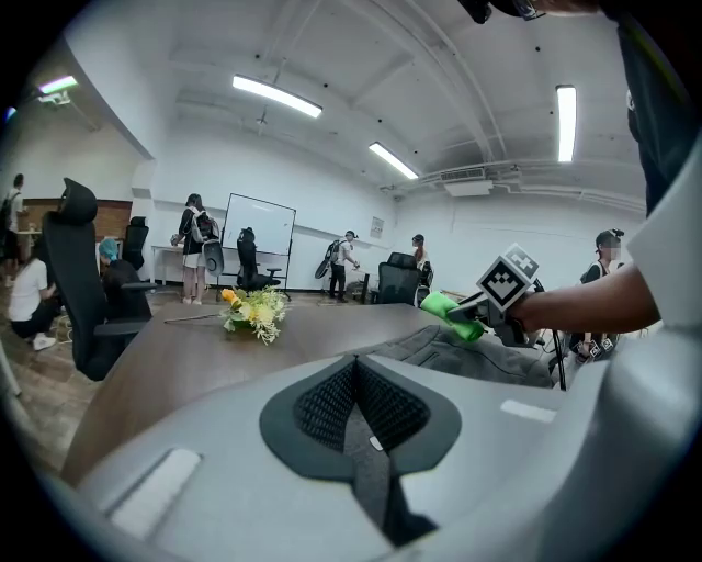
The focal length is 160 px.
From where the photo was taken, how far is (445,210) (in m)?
3.706

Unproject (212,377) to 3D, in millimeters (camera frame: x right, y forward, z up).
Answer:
(-239, 202, -169)

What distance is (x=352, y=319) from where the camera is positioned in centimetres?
61.9

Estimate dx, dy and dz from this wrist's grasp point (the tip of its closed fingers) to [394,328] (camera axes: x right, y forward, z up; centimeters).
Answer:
(14.2, 48.8, -14.4)

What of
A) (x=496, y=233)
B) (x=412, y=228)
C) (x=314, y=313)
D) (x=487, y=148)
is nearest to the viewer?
(x=314, y=313)

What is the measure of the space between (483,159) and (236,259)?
5.040 m

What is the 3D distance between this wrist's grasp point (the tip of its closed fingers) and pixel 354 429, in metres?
0.135

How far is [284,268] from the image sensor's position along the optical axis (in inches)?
124.46

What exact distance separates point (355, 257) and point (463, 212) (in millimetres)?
2882

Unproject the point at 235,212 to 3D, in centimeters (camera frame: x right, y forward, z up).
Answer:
(-194.6, 226.8, 104.5)

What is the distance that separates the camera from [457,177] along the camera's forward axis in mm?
2618

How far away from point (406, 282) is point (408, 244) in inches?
115.95

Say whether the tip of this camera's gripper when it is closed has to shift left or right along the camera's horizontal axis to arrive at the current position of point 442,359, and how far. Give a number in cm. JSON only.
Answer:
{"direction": "right", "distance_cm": 17.5}

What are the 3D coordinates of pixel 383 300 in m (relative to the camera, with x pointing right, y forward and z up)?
(0.330, 1.868, -0.274)

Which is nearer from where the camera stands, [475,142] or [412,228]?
[475,142]

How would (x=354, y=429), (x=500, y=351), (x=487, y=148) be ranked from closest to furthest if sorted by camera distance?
1. (x=354, y=429)
2. (x=500, y=351)
3. (x=487, y=148)

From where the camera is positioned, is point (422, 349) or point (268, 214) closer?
point (422, 349)

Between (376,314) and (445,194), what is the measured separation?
434.4 cm

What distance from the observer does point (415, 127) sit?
7.152 feet

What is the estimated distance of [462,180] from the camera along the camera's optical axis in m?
2.673

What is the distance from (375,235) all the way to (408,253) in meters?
1.042

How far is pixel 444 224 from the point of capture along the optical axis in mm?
3730

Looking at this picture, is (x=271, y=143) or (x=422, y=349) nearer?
(x=422, y=349)

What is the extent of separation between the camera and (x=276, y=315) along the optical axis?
47.0cm

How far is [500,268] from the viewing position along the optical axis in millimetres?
197

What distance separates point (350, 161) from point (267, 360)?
417.3 cm

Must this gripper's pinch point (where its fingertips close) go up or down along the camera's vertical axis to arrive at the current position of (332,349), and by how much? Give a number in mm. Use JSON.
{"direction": "down", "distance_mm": 131}
